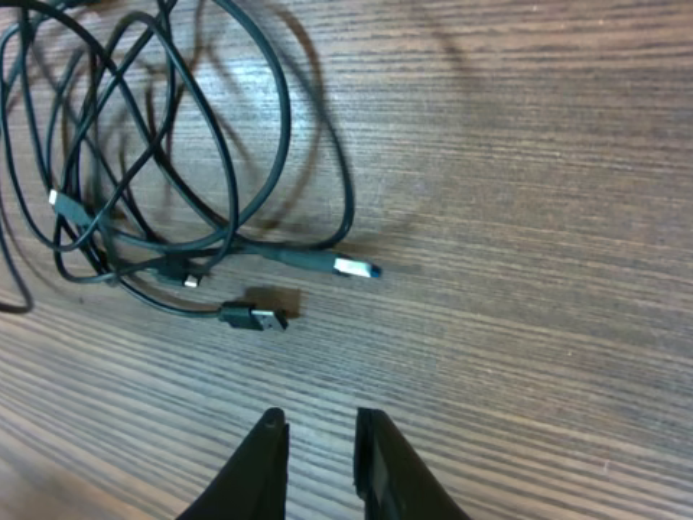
How far ahead of the fingertips is the black USB plug @ [240, 315], measured along the gripper's pointing direction? Measure in mm. A rough figure will do. Don't use digits. One hundred seven millimetres
I need to line up with the black USB plug @ [240, 315]. How far sideways? Measure in mm. A rough figure will do. Don't use digits. Thirty-nine millimetres to the left
